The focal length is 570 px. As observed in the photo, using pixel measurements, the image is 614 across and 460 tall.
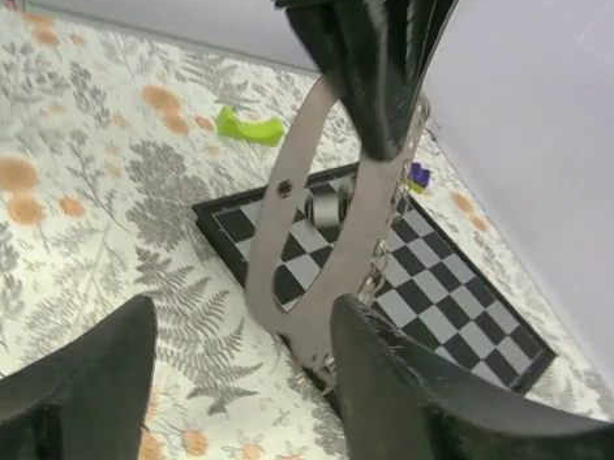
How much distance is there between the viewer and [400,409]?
90mm

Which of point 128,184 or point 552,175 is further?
point 552,175

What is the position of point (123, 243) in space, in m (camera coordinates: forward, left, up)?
(0.464, 0.156, -0.011)

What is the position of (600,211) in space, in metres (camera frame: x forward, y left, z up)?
(0.759, -0.370, 0.023)

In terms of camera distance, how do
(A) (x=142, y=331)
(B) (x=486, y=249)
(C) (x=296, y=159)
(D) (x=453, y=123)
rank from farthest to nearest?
1. (D) (x=453, y=123)
2. (B) (x=486, y=249)
3. (C) (x=296, y=159)
4. (A) (x=142, y=331)

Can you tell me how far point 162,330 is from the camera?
428mm

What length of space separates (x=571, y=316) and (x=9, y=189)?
0.697 metres

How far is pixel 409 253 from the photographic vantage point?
63.7 centimetres

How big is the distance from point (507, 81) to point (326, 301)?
27.87 inches

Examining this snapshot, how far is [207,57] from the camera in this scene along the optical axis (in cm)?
73.7

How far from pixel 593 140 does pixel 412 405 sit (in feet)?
2.568

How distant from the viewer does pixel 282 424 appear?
43.1 cm

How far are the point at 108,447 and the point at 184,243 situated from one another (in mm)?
407

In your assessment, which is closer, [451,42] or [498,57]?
[498,57]

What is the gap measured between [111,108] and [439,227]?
408 millimetres

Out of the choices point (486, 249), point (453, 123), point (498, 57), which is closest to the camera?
point (486, 249)

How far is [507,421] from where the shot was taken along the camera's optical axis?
0.233 feet

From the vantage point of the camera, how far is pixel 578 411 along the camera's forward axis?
64.6 centimetres

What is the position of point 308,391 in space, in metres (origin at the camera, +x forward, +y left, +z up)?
(0.466, 0.000, -0.133)

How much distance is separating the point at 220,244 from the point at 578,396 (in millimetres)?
449

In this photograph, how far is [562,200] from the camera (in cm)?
79.8

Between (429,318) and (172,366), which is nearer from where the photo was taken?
(172,366)

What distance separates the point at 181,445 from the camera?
37.7 centimetres
